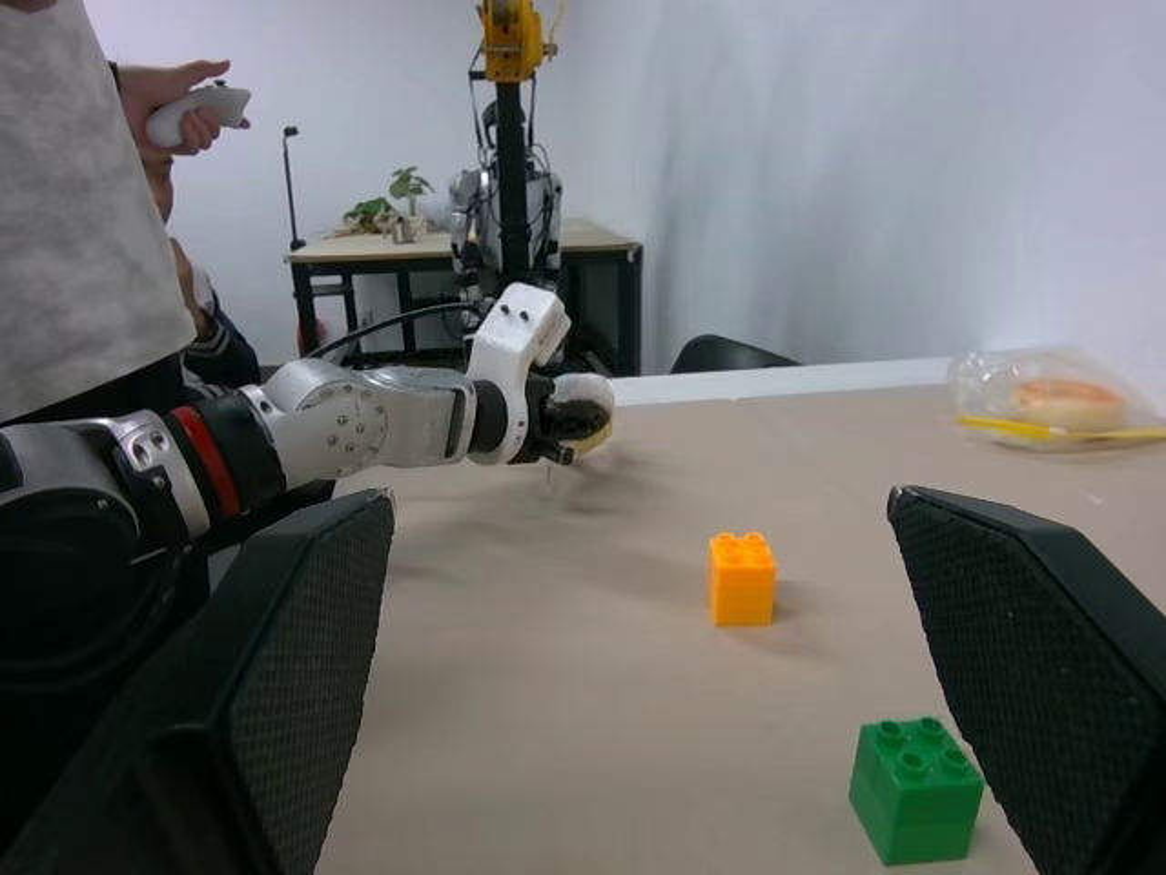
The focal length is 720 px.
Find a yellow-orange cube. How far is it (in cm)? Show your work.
Pixel: (742, 566)
Edge pixels: (743, 536), (743, 624)
Size in pixels = 624 - 536 = 88 px
Physical size ≈ 4.6 cm
Distance from the camera = focal length * physical size / size in pixels = 720 * 4.6 / 88 = 37.6 cm
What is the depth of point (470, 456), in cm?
47.6
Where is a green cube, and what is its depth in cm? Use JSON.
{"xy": [917, 792], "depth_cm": 23.9}
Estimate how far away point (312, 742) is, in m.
0.07
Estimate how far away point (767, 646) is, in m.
0.36
